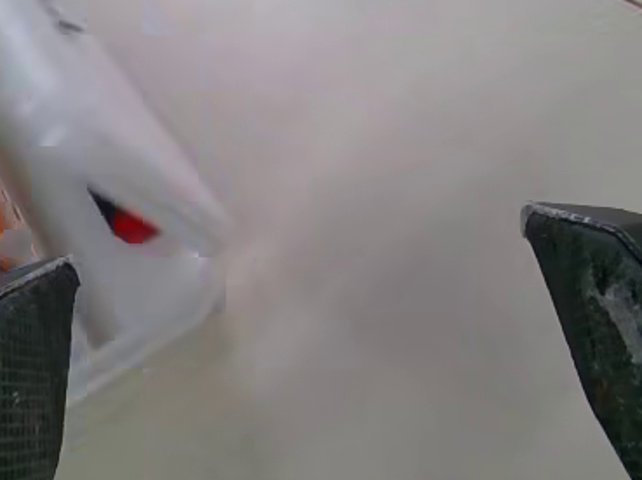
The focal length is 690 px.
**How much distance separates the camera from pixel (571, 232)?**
About 9.1 centimetres.

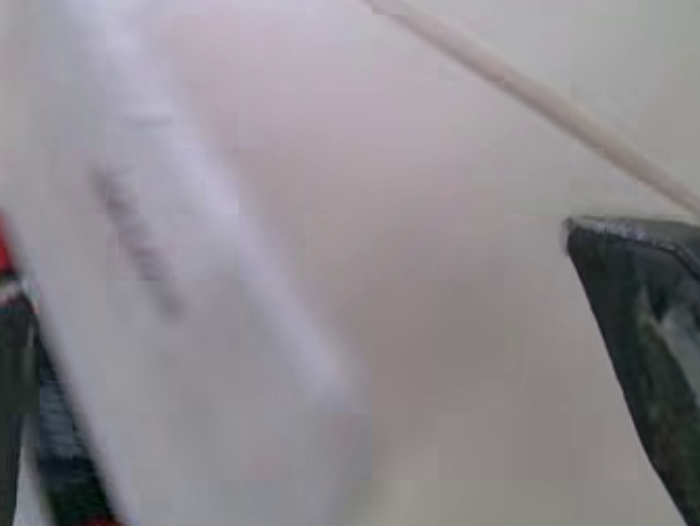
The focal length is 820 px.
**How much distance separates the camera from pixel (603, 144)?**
About 26.8 centimetres.

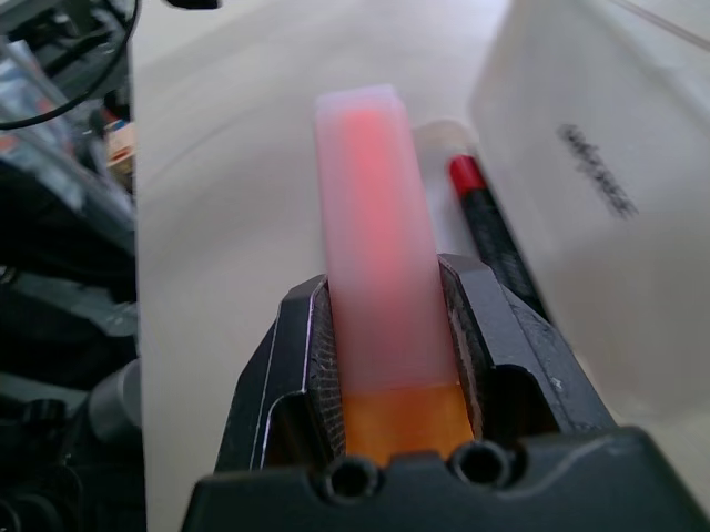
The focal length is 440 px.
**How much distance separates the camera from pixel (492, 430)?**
About 6.7 centimetres.

